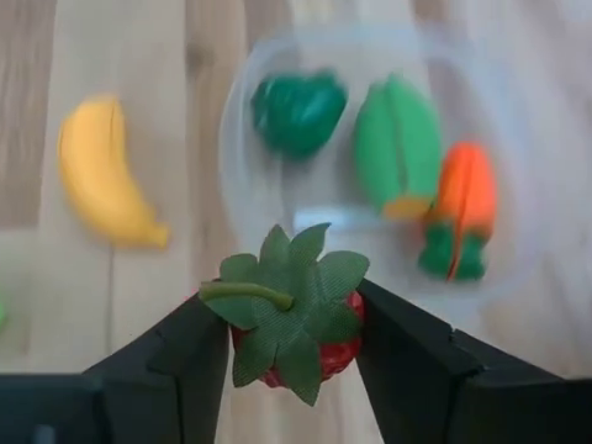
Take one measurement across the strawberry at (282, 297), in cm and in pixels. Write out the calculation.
Physical span ≈ 3.3 cm
Opposite edges: (273, 386), (288, 239)
Span in pixels = √((288 - 273)² + (386 - 239)²) = 148 px
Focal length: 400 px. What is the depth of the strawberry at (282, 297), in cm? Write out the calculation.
Depth = focal length · physical span / span in pixels = 400 · 3.3 / 148 = 8.9 cm
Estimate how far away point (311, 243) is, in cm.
9.4
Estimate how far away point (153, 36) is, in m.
0.28
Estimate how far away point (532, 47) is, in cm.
31.1
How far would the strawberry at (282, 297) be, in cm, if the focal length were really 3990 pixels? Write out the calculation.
Depth = focal length · physical span / span in pixels = 3990 · 3.3 / 148 = 89.0 cm
